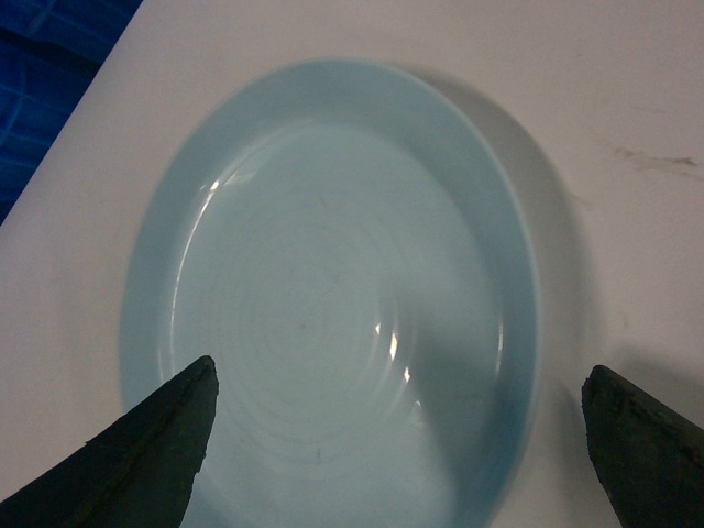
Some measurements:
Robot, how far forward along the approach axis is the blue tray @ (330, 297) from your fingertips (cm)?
6.0 cm
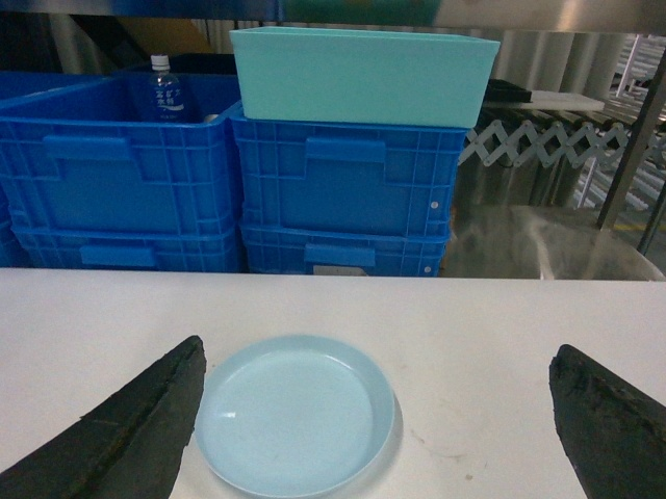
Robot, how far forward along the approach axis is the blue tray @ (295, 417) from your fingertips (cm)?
18.5 cm
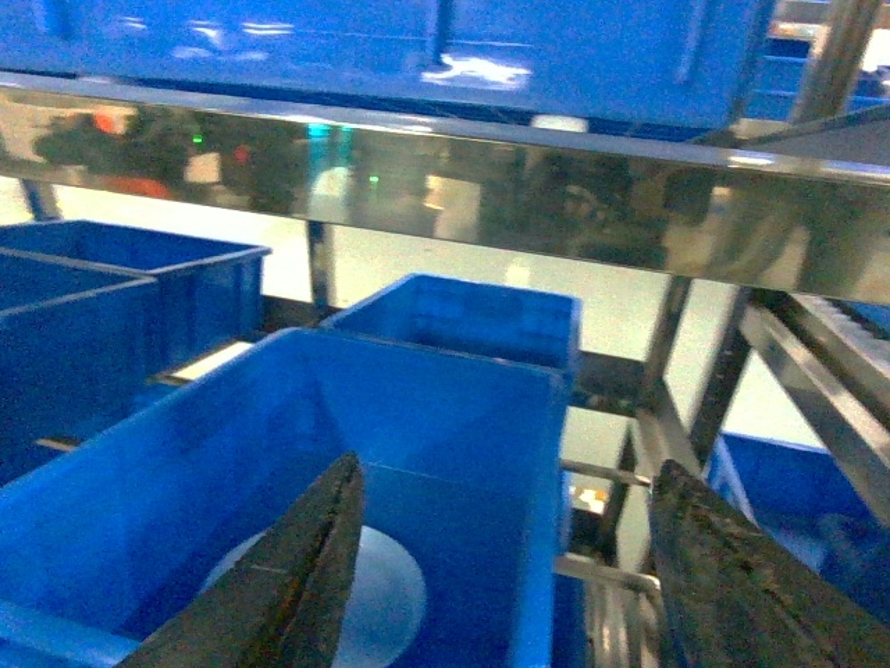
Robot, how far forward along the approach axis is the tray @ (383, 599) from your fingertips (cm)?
23.5 cm
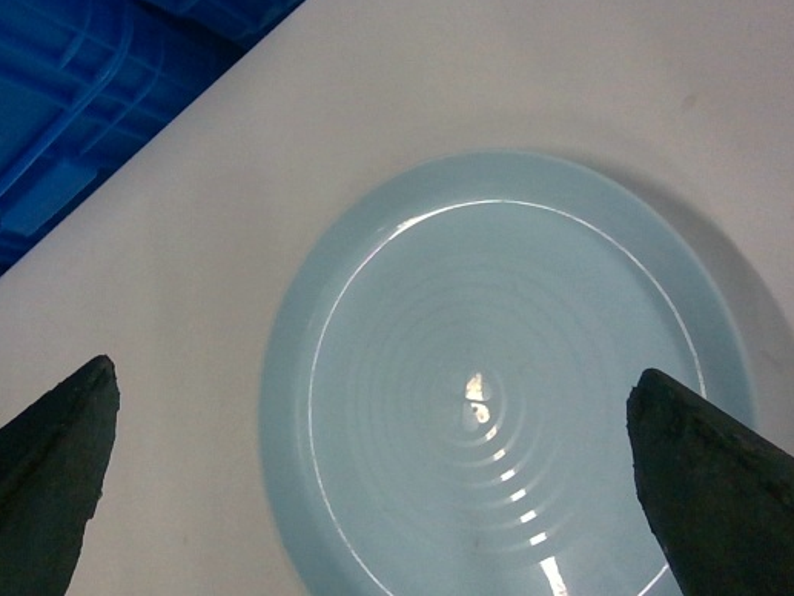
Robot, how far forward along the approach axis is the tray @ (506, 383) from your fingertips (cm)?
9.4 cm
